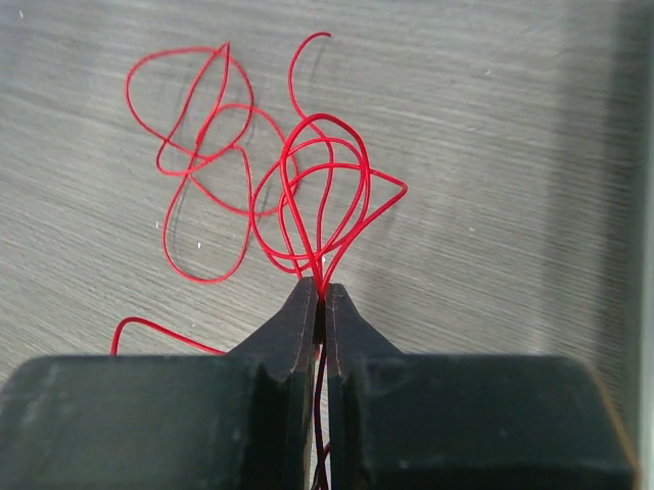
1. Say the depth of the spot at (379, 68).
8.7 in
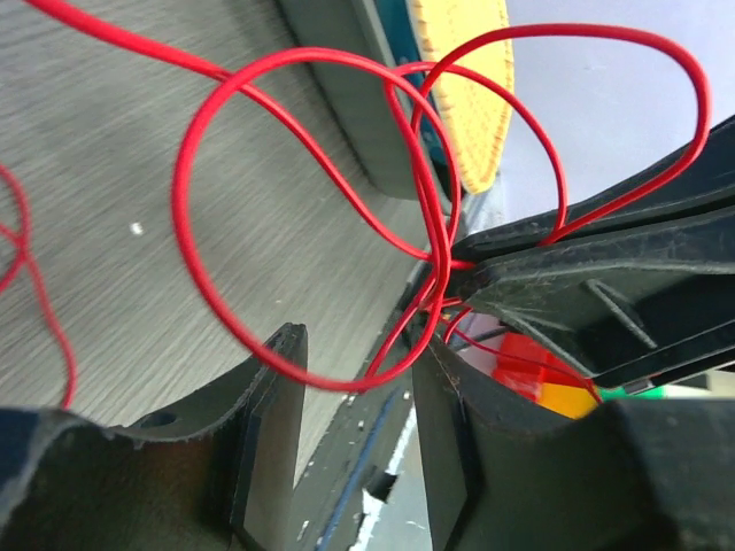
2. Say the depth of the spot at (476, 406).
3.1 in
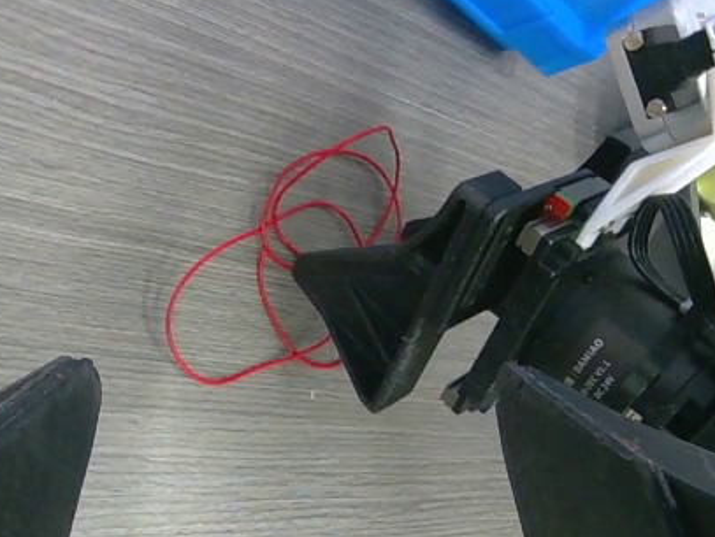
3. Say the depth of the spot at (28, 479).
4.3 in
